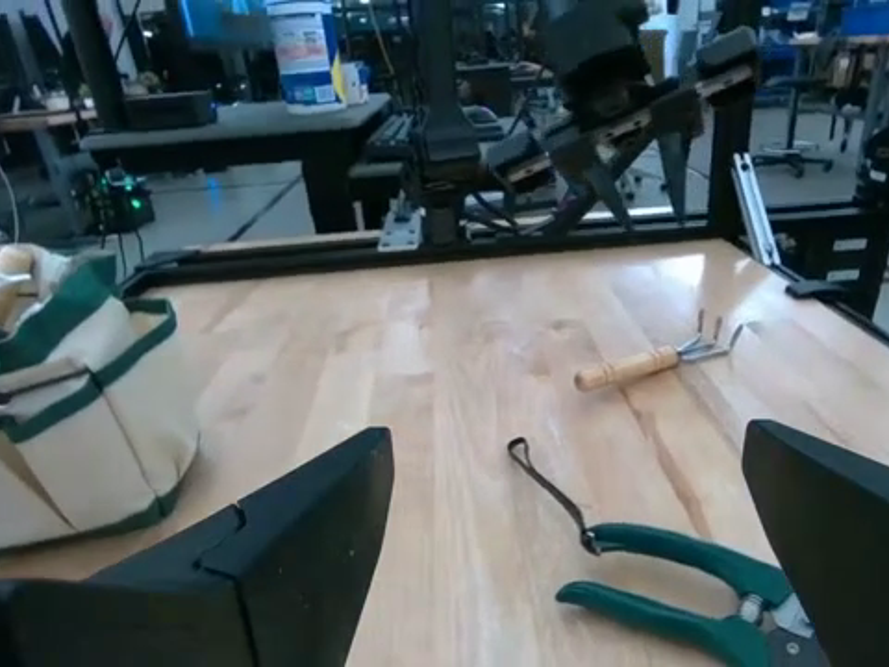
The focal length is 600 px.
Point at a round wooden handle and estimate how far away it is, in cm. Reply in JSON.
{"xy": [638, 367], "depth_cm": 45.7}
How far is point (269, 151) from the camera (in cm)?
101.6
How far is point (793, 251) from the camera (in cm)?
78.3
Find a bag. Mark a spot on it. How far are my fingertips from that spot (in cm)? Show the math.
Where the fingertips would meet: at (564, 444), depth ≈ 11.0 cm
Bag: at (56, 432), depth ≈ 27.4 cm
Ahead = object depth − fingertip depth = 27.4 − 11.0 = 16.4 cm
Right of the fingertips ≈ -21.9 cm
Down from the fingertips ≈ 2.4 cm
Distance = √(ahead² + right² + down²) = √(16.4² + (-21.9)² + 2.4²) = 27.5 cm
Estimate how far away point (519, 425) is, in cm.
41.8
